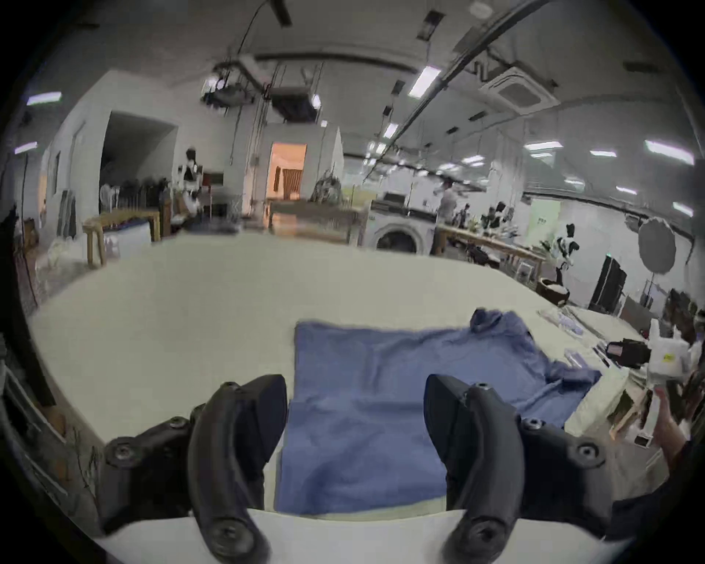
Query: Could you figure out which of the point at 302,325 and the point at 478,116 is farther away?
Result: the point at 478,116
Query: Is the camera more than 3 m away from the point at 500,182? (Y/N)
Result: Y
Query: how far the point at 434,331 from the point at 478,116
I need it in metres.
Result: 8.989 m
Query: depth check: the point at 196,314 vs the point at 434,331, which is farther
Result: the point at 434,331
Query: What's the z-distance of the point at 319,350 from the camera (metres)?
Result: 0.354 m
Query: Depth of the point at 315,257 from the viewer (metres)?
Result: 0.834 m
